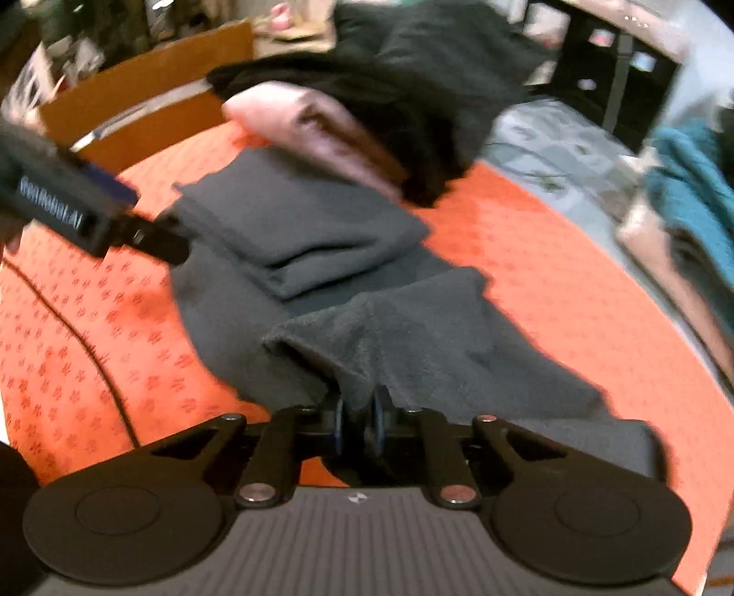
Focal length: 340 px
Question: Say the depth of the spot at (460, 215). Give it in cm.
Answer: That's 31.1 cm.

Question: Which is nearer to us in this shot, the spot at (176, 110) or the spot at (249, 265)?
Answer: Looks like the spot at (249, 265).

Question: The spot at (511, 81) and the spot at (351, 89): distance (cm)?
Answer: It's about 16.7 cm.

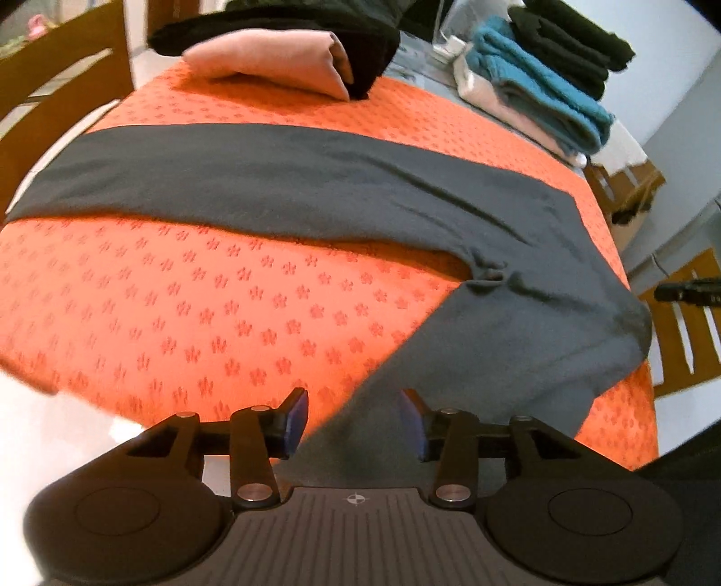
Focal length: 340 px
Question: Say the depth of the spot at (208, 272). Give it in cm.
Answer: That's 22.1 cm.

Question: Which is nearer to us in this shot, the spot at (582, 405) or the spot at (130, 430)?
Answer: Looks like the spot at (130, 430).

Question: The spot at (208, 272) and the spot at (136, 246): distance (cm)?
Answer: It's about 6.7 cm.

